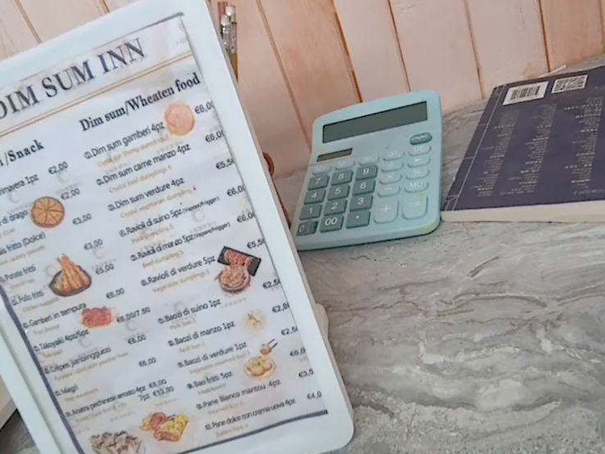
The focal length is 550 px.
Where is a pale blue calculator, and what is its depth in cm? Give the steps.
Position in the image: (374, 166)
Edge pixels: (305, 177), (441, 162)
Apparent span = sqrt((441 - 305)^2 + (177 - 162)^2) = 137 px
Physical span: about 11.8 cm
Distance = focal length * physical span / apparent span = 550 * 11.8 / 137 = 47.4 cm
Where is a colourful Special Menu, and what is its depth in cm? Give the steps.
Position in the image: (97, 194)
Edge pixels: (45, 72), (189, 452)
Apparent span = sqrt((189 - 45)^2 + (452 - 72)^2) = 406 px
Physical span: about 19.8 cm
Distance = focal length * physical span / apparent span = 550 * 19.8 / 406 = 26.8 cm
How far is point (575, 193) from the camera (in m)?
0.358
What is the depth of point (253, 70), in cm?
55.9
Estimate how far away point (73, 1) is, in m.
0.529
